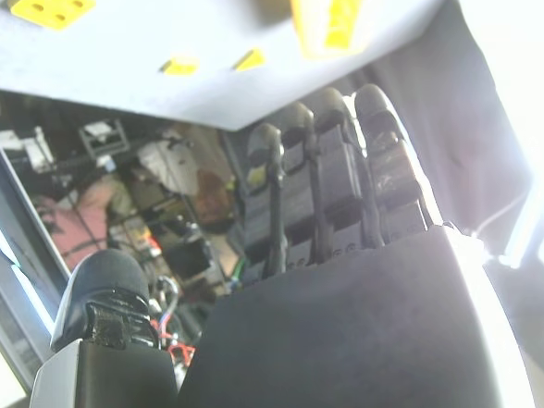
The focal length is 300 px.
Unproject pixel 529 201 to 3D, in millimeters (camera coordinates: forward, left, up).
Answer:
(450, -406, 5)

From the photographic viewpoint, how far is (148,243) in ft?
3.577

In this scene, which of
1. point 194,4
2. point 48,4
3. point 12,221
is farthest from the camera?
point 12,221

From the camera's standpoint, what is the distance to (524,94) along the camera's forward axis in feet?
1.488

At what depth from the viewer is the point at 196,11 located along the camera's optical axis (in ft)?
1.006

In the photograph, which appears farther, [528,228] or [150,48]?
[528,228]

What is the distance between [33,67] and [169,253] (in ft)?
2.983

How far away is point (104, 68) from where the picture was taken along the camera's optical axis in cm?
31.8

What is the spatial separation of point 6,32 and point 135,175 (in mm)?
897

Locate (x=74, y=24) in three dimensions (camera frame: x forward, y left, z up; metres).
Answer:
(0.251, 0.153, 0.139)

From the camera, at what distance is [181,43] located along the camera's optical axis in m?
0.338

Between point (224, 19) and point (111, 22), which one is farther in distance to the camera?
point (224, 19)

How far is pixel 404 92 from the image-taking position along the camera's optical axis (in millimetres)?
662

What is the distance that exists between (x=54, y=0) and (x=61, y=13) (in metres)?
0.013

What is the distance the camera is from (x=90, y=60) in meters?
0.298

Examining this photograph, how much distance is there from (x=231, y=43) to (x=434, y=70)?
0.442 m

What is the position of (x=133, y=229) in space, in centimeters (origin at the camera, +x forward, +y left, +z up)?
(107.0, 46.7, -8.9)

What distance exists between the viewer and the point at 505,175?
52.1 centimetres

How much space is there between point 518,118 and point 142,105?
0.567 metres

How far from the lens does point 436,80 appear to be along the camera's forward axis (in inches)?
23.89

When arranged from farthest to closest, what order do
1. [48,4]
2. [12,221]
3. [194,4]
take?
[12,221], [194,4], [48,4]

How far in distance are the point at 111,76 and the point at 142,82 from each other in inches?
1.69

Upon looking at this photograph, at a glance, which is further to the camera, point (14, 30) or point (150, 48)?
point (150, 48)
